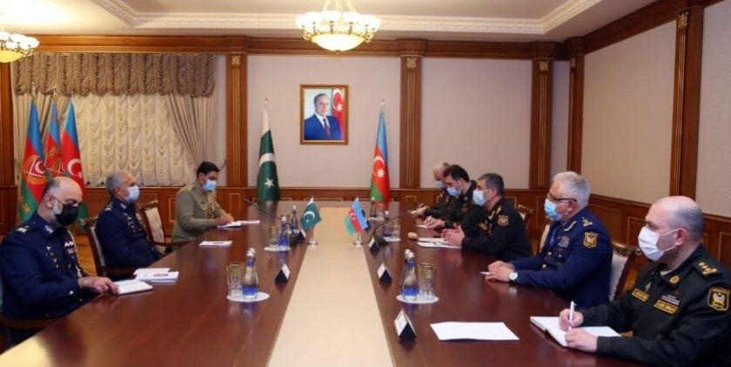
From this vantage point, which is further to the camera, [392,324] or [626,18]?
[626,18]

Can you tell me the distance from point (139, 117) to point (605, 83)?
607 centimetres

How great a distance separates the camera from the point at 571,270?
2738 mm

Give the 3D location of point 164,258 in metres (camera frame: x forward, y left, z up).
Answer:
(3.25, 1.08, -0.40)

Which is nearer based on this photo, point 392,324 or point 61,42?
point 392,324

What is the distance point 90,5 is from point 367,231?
4133mm

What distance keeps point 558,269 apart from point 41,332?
2.18 m

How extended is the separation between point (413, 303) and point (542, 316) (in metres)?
0.48

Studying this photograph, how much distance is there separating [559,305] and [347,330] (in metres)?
0.89

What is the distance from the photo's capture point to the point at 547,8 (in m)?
6.94

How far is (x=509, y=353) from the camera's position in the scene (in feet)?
5.96

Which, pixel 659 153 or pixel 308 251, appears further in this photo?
pixel 659 153

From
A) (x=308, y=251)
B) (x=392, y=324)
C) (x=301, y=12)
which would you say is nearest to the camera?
(x=392, y=324)

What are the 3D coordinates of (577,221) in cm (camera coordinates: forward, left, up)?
(289, -101, -18)

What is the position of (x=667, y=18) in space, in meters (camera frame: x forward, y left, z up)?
(6.02, -3.00, 1.64)

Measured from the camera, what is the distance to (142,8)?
23.3 ft

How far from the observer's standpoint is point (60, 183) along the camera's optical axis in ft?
9.23

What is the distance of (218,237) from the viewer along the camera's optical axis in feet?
13.2

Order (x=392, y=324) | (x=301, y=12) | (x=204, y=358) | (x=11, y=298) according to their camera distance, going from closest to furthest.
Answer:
(x=204, y=358) < (x=392, y=324) < (x=11, y=298) < (x=301, y=12)

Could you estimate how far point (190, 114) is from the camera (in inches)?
321

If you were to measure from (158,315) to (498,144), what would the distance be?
6.85 meters

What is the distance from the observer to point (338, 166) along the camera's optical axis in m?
8.39

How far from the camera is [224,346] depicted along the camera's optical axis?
1.85 meters
